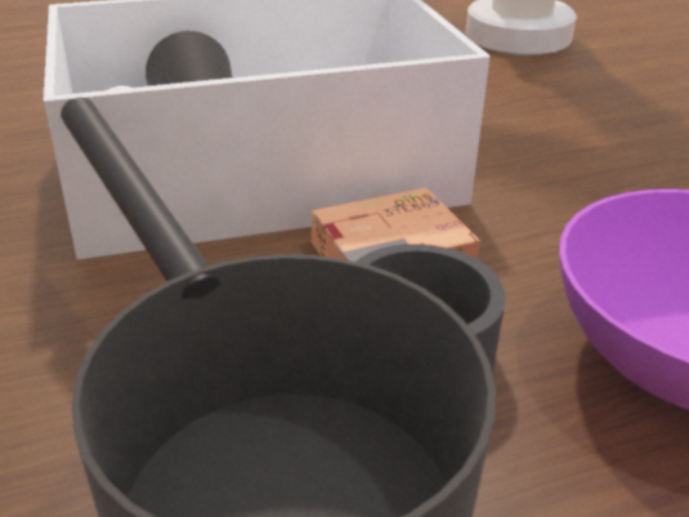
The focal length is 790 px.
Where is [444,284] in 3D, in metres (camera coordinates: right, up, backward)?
(0.062, -0.016, -0.489)

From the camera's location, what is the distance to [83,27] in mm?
650

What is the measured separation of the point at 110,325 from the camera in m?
0.344

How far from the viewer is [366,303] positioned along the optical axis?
0.395m

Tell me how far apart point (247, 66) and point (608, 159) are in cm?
32.8

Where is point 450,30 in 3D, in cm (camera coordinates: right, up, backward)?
(8.0, 17.3, -59.7)

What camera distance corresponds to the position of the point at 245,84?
513mm

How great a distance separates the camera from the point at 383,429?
0.420m

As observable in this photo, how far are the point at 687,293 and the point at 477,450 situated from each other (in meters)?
0.286

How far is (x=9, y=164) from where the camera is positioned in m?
0.662

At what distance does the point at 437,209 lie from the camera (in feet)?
1.835

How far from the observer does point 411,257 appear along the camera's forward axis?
483 mm

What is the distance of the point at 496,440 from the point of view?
42.1 cm

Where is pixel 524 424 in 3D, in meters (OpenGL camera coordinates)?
(0.097, -0.090, -0.431)
